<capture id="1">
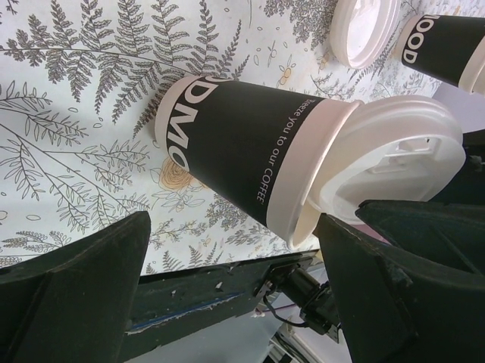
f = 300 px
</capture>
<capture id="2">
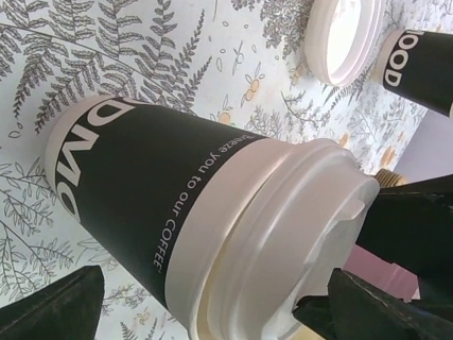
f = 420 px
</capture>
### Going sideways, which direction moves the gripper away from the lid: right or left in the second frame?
left

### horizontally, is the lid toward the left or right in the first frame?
right

